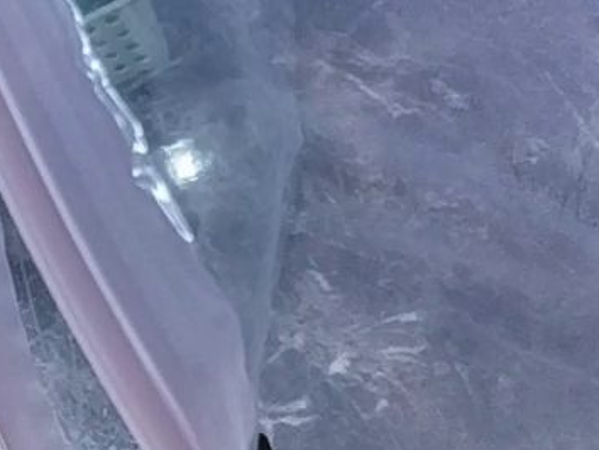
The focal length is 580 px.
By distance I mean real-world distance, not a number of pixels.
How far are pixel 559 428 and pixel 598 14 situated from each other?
0.250 meters

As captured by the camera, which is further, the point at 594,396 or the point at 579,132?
the point at 579,132

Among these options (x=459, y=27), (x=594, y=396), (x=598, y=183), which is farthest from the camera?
(x=459, y=27)

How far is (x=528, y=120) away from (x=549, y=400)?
0.156 meters

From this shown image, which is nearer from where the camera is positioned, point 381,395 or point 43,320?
point 381,395

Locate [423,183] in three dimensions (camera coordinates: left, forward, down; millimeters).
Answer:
(-69, 317, -22)

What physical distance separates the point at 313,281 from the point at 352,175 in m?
0.063

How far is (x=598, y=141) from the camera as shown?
31.1 centimetres

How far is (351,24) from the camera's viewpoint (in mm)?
343

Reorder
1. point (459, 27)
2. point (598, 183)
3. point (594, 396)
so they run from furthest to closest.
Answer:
point (459, 27) → point (598, 183) → point (594, 396)

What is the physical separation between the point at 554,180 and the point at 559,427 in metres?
0.135

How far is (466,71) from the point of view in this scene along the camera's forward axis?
13.00 inches

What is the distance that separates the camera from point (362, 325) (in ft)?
0.990

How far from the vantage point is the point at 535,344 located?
0.288 metres

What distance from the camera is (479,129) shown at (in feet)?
1.053

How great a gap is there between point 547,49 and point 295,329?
22.5 cm

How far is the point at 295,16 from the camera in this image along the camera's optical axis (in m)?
0.342

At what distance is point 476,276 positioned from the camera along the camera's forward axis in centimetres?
30.1

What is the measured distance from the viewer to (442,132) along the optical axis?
0.323 m

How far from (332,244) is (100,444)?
0.563ft

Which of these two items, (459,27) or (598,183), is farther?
(459,27)

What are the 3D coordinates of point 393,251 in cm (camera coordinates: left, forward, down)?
(-5.0, 31.0, 1.4)

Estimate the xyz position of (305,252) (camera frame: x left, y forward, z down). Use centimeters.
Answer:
(-0.3, 31.5, 1.5)
